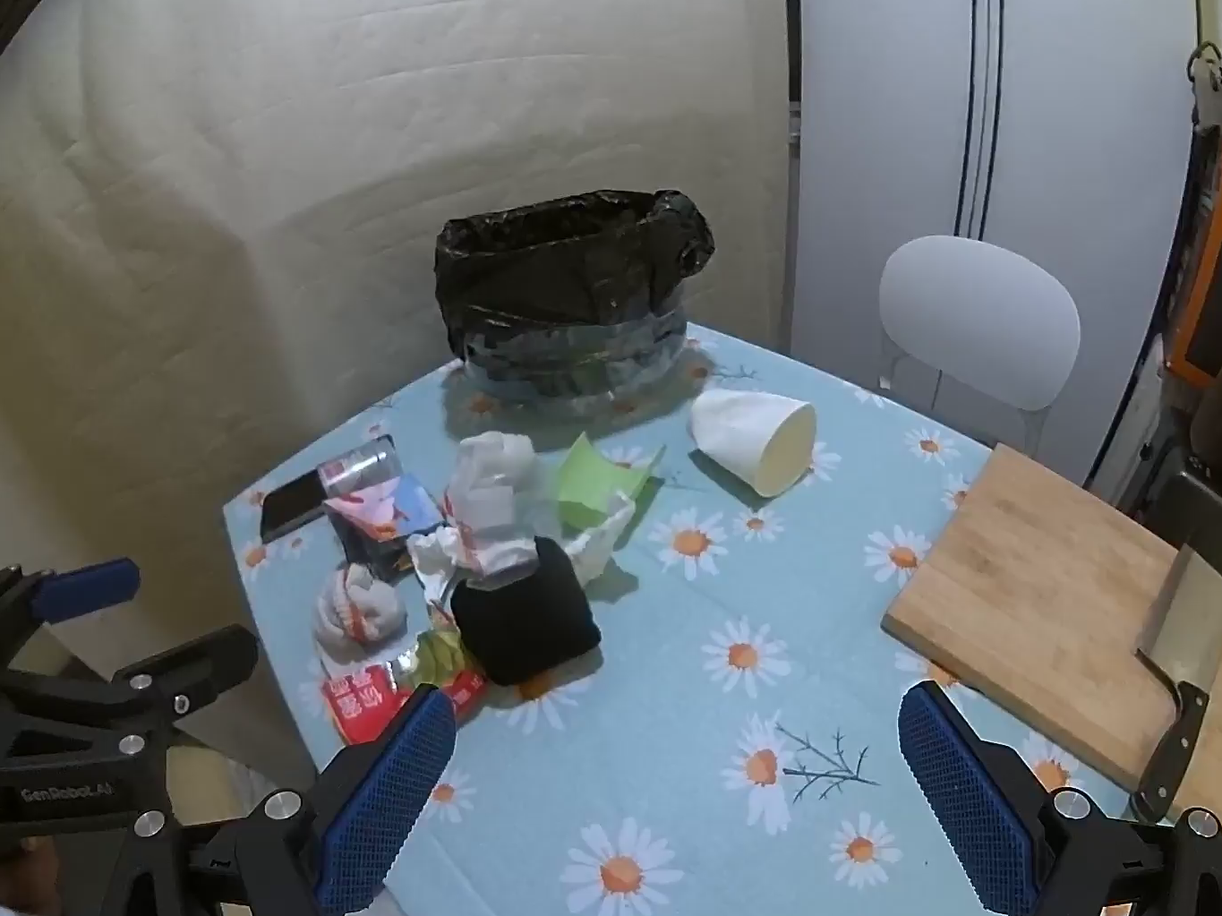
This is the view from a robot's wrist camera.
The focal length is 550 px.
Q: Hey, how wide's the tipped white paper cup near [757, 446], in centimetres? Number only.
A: 10.2
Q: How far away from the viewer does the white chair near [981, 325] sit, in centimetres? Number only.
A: 82.2
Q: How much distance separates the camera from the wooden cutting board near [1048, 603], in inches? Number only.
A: 12.9
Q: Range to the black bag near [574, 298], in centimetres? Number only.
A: 41.1
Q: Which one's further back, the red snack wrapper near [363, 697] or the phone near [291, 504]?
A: phone
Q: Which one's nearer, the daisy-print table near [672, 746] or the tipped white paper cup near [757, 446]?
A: daisy-print table
